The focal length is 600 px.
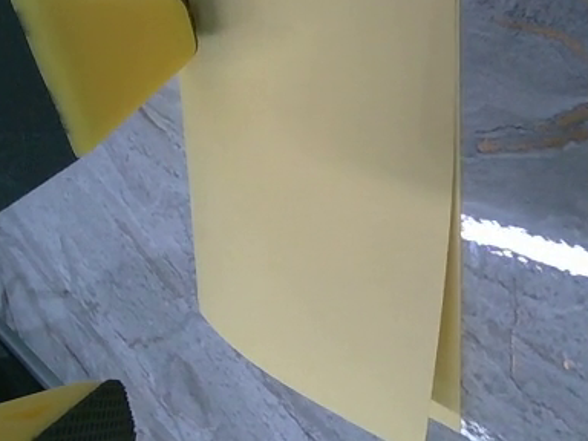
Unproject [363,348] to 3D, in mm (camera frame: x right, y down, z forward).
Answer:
(17, 31, 148)

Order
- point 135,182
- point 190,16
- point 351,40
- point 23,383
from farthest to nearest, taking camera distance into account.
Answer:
point 23,383
point 135,182
point 190,16
point 351,40

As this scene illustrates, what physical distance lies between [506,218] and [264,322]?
93mm

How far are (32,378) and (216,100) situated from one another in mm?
321

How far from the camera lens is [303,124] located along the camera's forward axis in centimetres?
14.0

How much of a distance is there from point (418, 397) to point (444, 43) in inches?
3.17

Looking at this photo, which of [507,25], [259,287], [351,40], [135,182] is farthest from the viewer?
[135,182]

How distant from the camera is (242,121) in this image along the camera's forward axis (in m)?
0.158

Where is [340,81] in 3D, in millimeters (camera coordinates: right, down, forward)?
(10, -30, 127)

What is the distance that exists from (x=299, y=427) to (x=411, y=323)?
6.8 centimetres

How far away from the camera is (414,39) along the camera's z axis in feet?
0.356

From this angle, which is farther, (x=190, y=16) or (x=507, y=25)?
(x=190, y=16)

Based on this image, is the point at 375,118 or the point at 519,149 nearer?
the point at 519,149

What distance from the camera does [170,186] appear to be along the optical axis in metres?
0.199

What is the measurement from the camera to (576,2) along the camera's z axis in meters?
0.084

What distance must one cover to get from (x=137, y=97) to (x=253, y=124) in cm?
3.0

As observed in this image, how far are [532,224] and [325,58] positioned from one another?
0.057m

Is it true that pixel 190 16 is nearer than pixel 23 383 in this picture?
Yes

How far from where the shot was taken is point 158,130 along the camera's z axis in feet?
0.639

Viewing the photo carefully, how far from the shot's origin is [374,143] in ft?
0.409

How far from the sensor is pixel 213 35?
0.157 meters

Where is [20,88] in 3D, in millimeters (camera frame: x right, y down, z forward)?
(-54, -26, 123)

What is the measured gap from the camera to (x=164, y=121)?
19.0 cm
